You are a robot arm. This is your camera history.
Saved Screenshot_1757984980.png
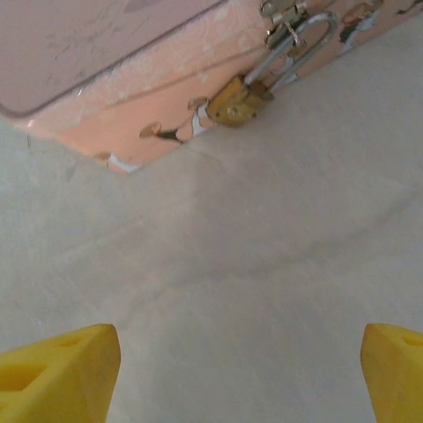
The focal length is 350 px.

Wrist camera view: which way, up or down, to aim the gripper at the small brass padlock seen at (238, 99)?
Up.
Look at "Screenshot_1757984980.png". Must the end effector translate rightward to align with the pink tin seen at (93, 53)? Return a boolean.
False
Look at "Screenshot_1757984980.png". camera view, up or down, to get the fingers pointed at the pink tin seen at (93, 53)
Up.
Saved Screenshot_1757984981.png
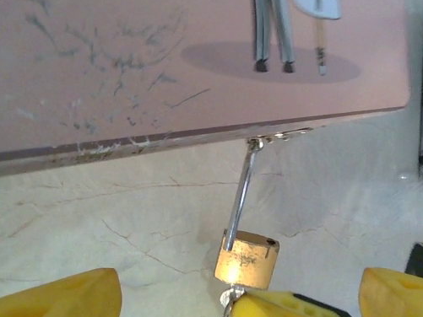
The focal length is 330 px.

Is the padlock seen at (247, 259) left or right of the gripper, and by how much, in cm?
0.4 cm to the right.
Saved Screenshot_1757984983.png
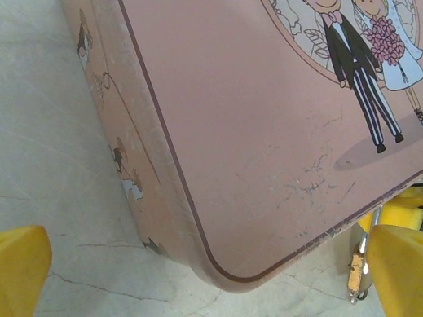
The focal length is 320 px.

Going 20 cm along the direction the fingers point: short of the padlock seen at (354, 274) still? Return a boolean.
False
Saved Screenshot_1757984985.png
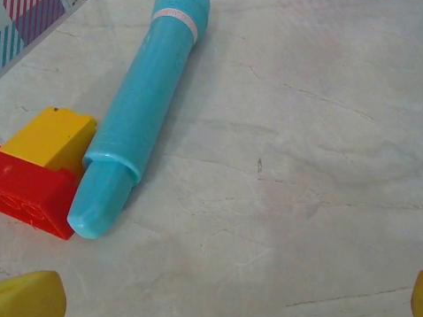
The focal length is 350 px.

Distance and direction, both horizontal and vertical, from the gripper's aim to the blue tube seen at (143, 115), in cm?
5.3 cm to the left and 0.8 cm up.
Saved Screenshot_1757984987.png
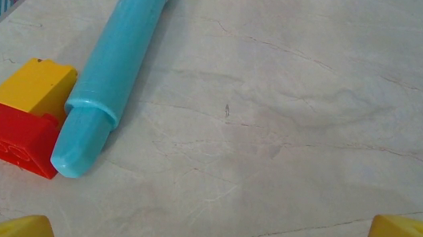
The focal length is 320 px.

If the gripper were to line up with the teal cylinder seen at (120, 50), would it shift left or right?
Left.
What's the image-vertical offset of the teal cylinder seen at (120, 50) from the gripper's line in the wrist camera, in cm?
2.1 cm up.
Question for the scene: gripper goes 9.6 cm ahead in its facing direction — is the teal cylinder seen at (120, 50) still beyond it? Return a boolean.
True
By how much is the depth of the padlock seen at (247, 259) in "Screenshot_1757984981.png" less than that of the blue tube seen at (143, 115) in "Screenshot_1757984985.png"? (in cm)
3.0 cm.
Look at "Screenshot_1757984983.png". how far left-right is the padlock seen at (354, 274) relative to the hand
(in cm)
10.1 cm to the right.
